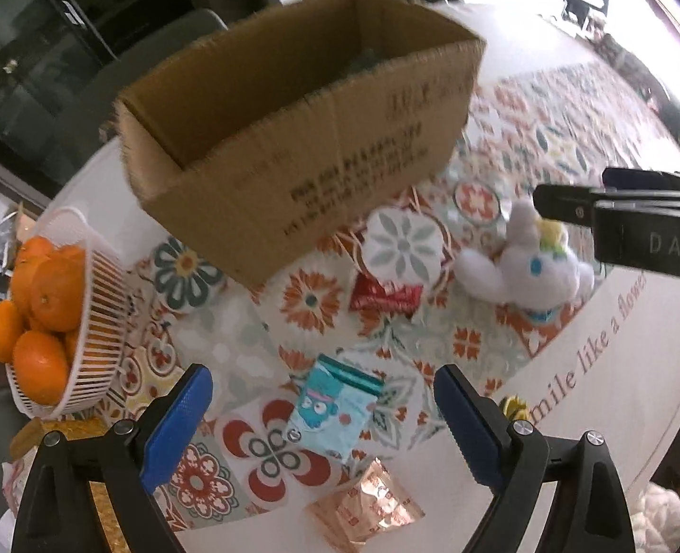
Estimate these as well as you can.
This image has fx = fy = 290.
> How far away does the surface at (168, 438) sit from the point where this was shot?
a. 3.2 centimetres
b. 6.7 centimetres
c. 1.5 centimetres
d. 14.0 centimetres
b.
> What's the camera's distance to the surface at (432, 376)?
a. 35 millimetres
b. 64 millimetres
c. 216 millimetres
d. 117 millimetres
c.
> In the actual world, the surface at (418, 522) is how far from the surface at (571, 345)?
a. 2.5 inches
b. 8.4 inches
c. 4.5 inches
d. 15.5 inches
b.
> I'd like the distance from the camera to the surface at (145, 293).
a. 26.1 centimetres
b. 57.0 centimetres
a.
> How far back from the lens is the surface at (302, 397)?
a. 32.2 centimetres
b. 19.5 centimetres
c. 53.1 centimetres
b.
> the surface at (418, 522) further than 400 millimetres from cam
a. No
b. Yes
a.
